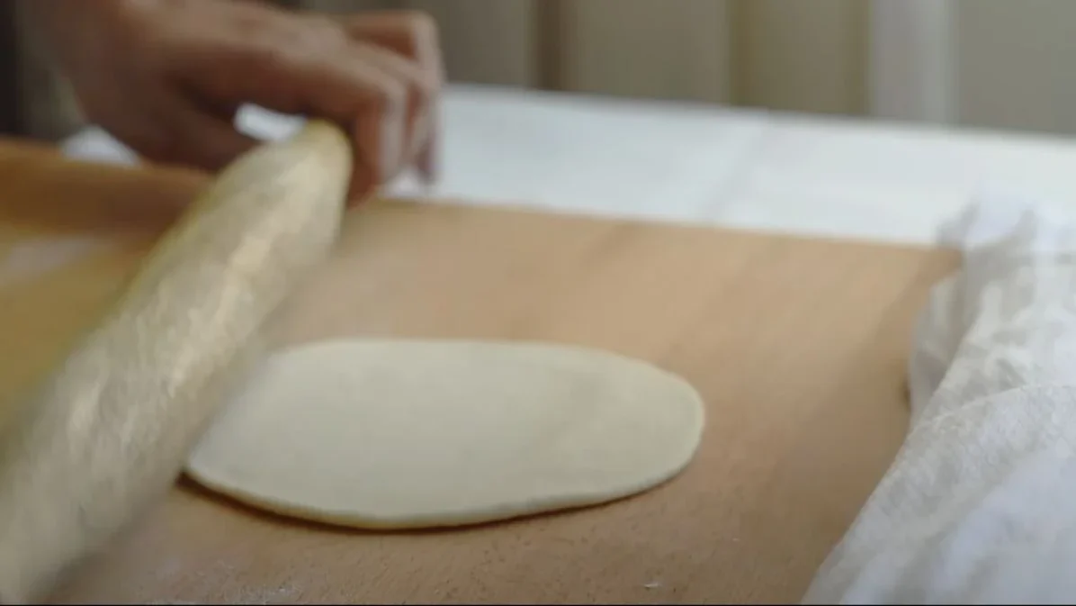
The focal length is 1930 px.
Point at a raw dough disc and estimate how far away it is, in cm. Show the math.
Pixel: (445, 430)
Edge pixels: (196, 447), (699, 422)
Span in the image = √((699 - 196)² + (447 - 422)²) = 504 px
True span ≈ 17.0 cm
Depth = focal length · true span / span in the image = 1930 · 17.0 / 504 = 65.1 cm
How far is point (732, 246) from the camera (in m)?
0.783
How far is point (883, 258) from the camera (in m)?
0.774
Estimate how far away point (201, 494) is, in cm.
63.4
